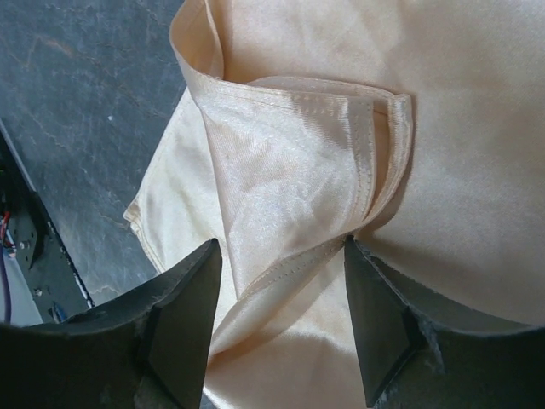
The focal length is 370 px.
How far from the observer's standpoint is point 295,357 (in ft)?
0.56

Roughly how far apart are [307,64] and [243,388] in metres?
0.15

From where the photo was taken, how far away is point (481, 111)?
0.393 feet

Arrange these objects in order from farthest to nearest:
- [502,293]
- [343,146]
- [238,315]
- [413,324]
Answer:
[238,315], [343,146], [502,293], [413,324]

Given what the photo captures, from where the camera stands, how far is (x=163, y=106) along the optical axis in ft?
0.77

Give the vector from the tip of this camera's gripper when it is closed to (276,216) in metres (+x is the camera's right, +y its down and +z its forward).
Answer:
(-0.002, -0.012, 0.024)

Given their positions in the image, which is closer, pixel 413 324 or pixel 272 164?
pixel 413 324

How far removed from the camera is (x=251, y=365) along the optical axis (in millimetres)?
174

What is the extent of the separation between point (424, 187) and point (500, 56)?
0.05 meters

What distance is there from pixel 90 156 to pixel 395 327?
0.974 feet

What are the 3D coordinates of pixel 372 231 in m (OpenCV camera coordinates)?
(0.041, 0.011, 0.150)

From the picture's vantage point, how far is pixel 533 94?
11.0 cm

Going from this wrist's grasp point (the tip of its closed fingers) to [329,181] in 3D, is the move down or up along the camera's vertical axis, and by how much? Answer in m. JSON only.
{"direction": "up", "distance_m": 0.027}

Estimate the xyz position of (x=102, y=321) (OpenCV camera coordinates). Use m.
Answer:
(-0.032, 0.022, 0.069)

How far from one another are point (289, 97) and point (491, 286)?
0.10 m

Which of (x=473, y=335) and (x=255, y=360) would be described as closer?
(x=473, y=335)

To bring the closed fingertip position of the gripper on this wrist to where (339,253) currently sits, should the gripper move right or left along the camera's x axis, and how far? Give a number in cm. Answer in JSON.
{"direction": "right", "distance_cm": 2.5}

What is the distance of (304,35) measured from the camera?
0.16m

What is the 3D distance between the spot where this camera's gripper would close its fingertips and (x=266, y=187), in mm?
38

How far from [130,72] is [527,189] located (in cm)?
24.3

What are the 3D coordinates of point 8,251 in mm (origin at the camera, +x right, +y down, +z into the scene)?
(-325, 58, 463)

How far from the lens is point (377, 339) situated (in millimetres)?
97

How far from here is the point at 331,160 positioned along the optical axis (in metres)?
0.15

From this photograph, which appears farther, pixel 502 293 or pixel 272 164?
pixel 272 164

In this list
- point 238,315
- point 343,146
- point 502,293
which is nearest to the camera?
point 502,293

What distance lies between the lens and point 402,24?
13.4 centimetres

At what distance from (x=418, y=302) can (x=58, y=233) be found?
15.14 inches
